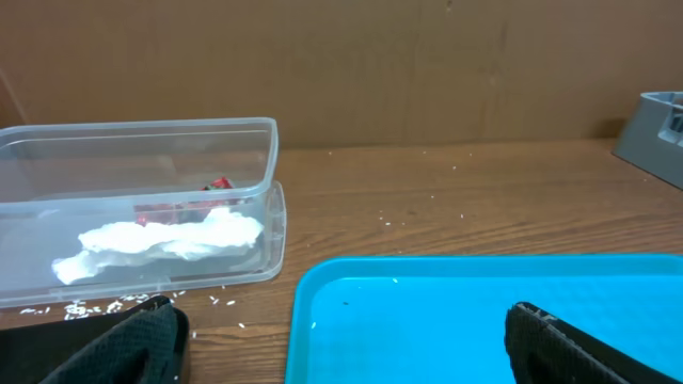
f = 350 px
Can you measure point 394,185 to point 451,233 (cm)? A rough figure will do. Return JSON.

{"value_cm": 13}

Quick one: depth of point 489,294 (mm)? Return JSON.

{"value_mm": 323}

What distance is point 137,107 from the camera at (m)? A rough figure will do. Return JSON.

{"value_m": 0.55}

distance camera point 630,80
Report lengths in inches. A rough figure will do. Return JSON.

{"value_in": 24}

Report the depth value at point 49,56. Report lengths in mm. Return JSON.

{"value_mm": 503}

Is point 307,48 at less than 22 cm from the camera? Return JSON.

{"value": false}

